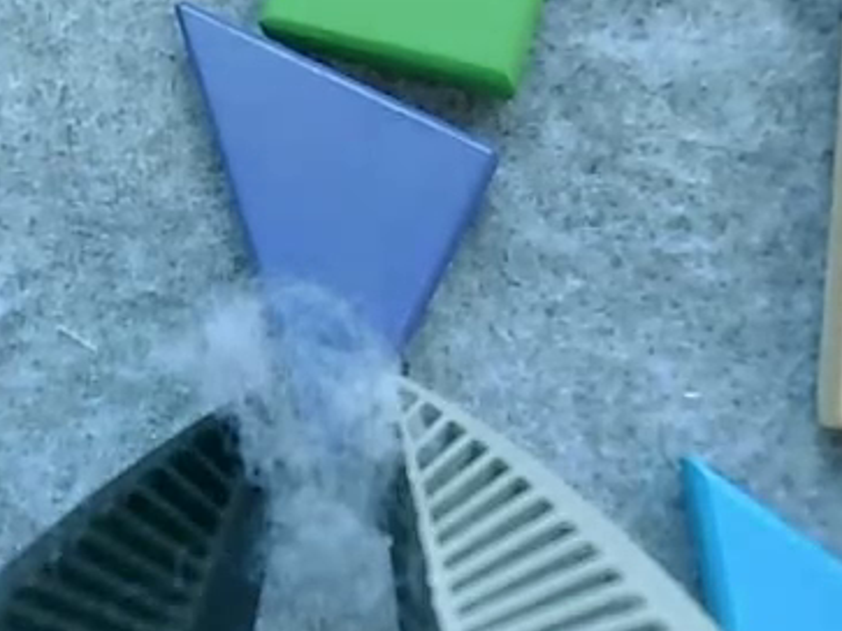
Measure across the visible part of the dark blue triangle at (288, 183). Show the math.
True size ~ 2.5 cm
Endpoints: (252, 256), (343, 76)
Size in the image = sqrt((343 - 252)**2 + (256 - 76)**2) = 202 px
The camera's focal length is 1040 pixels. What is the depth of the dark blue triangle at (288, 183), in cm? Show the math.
Depth = focal length * true size / size in the image = 1040 * 2.5 / 202 = 12.9 cm
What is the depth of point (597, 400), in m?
0.13
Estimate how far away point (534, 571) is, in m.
0.09
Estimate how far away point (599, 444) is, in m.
0.13
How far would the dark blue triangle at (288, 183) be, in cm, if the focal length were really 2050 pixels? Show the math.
Depth = focal length * true size / size in the image = 2050 * 2.5 / 202 = 25.4 cm
